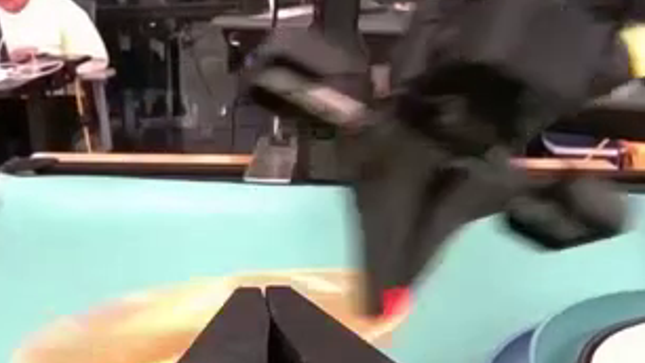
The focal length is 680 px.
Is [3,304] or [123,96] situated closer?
[3,304]

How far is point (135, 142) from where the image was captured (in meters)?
3.562

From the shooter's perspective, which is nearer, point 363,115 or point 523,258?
point 363,115

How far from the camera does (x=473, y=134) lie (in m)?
0.318

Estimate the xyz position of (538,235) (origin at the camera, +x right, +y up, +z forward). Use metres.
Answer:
(0.099, -0.026, 0.344)

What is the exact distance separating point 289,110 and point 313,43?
0.104ft

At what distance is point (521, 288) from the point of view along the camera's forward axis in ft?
1.879

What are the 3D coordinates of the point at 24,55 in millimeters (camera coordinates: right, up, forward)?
(-1034, 439, 2235)

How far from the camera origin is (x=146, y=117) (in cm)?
353.3

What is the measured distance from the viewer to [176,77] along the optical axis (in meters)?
3.504

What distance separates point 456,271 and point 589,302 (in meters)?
0.145

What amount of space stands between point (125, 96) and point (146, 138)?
9.84 inches

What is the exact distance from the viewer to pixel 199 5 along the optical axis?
347.1 centimetres

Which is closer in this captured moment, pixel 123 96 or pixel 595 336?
pixel 595 336

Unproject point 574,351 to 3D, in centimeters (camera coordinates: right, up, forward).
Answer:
(14.2, -9.9, 42.4)

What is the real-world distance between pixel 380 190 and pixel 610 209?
0.110 meters

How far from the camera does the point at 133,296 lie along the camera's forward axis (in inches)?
20.50

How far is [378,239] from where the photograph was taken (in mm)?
321

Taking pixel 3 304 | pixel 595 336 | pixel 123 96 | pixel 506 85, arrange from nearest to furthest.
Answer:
pixel 506 85 → pixel 595 336 → pixel 3 304 → pixel 123 96

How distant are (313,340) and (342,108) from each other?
0.744 ft

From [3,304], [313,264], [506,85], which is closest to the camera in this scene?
[506,85]

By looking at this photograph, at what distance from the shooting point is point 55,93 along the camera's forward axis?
2.362 meters

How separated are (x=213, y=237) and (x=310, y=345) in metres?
0.567
